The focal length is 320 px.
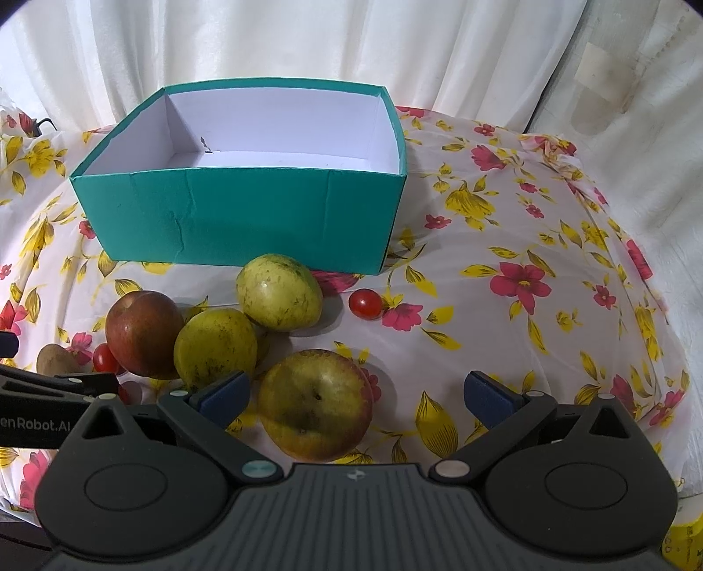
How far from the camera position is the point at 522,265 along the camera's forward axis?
338 millimetres

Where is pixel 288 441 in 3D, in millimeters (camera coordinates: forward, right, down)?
(166, -37, 81)

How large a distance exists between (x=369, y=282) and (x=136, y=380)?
0.218 meters

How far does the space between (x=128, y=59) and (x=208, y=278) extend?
16.67 inches

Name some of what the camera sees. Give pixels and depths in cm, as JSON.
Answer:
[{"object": "flowered cloth", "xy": [549, 286], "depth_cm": 32.7}, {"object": "red apple", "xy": [143, 334], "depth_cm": 18.5}, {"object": "yellow-red apple", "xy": [314, 404], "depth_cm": 17.3}, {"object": "empty teal box", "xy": [246, 220], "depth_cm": 23.8}]

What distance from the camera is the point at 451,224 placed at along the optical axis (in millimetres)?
358

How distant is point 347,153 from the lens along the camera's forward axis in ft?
1.333

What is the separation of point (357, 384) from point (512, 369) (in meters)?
0.158

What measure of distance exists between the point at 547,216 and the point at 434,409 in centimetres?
34.5

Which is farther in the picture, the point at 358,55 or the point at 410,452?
the point at 358,55

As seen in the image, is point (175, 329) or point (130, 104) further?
point (130, 104)

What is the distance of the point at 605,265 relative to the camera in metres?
0.372

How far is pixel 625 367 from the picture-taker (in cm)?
27.6

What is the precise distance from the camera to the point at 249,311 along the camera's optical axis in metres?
0.218

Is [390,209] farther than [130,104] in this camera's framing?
No

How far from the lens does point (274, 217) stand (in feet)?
0.780

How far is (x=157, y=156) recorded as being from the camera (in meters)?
0.336

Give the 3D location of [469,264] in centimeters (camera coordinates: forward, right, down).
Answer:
(32.6, 11.8, -3.2)
